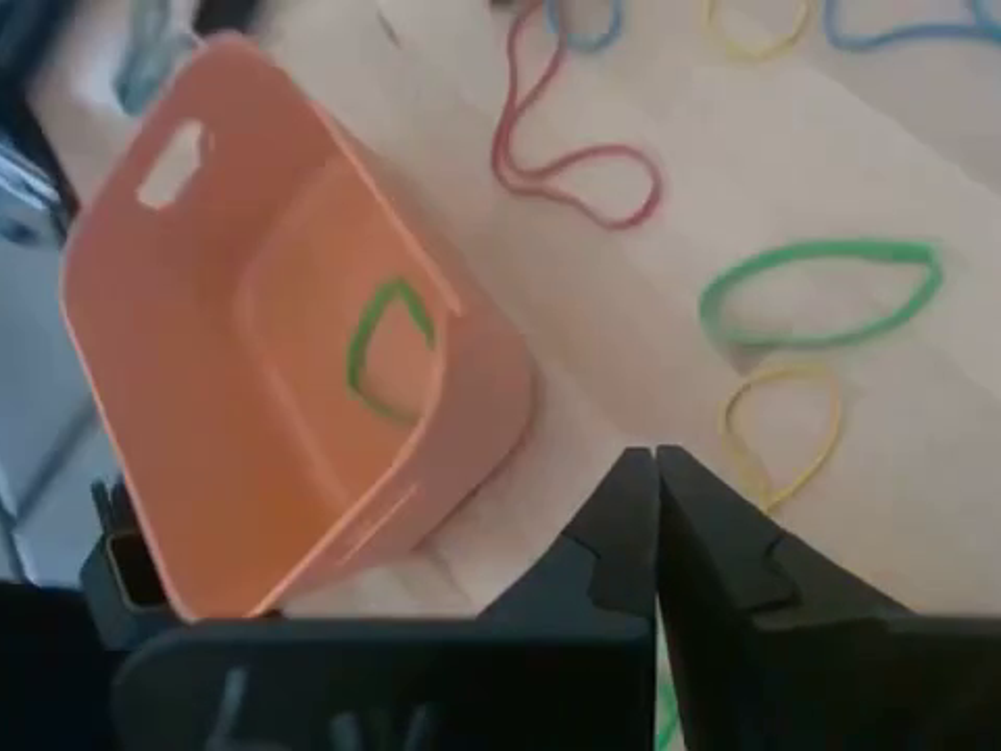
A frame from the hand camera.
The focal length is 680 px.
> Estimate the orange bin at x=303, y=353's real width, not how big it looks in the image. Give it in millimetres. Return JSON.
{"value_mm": 145}
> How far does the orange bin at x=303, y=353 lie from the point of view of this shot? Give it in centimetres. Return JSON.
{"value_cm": 32.7}
